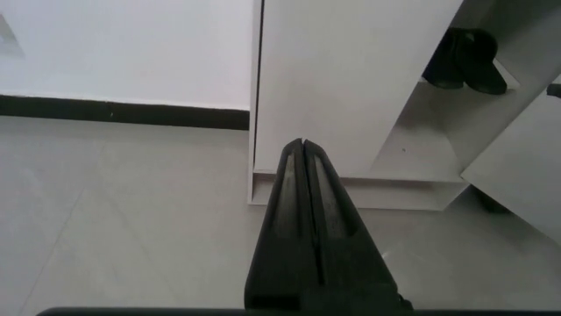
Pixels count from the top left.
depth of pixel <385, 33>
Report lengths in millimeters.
403 millimeters
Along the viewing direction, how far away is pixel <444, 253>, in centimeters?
74 centimeters
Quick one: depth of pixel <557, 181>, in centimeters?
55 centimeters
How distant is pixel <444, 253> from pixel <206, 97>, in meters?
0.76 meters
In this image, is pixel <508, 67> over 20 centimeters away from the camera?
yes
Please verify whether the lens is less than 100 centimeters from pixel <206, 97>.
yes
